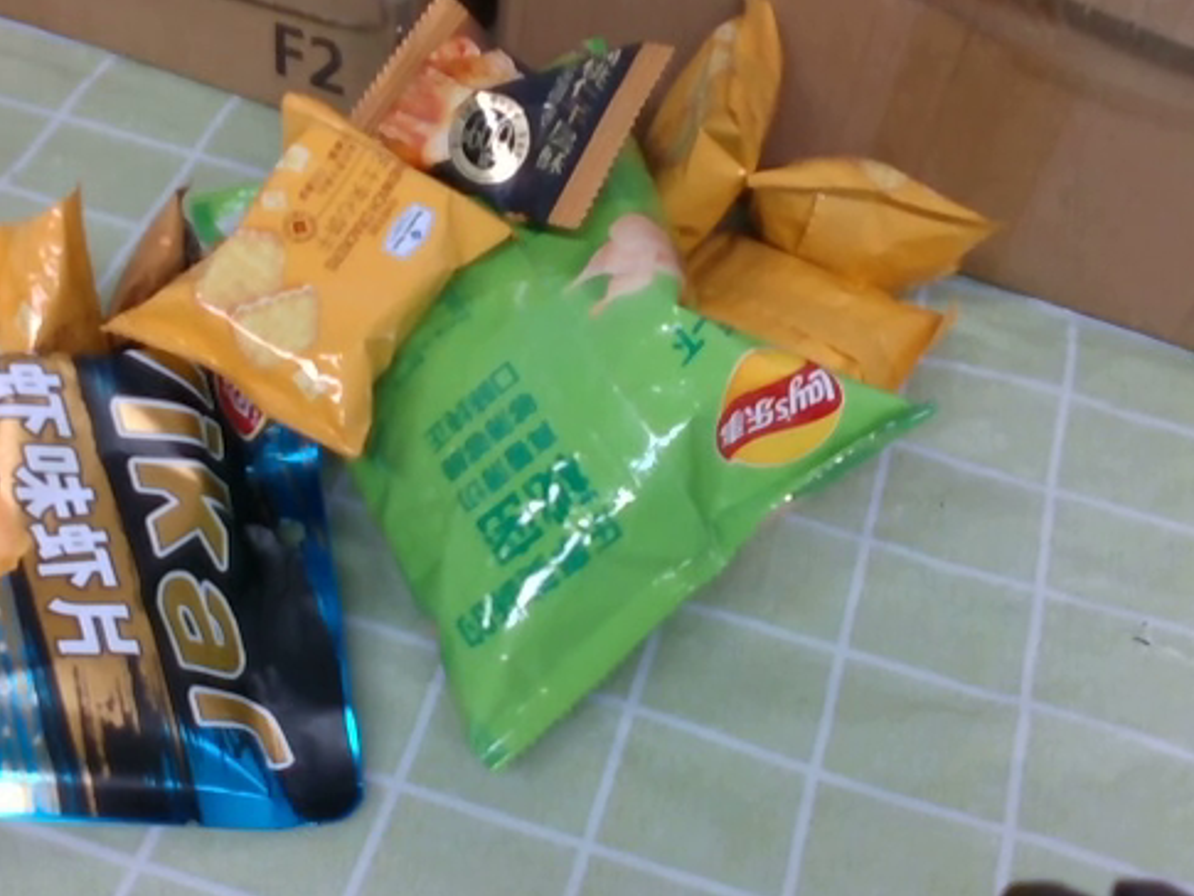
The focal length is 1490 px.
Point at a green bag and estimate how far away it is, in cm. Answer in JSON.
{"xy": [587, 461], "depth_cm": 35.6}
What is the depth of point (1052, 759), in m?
0.384
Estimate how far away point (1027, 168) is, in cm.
45.2
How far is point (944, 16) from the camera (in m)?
0.425
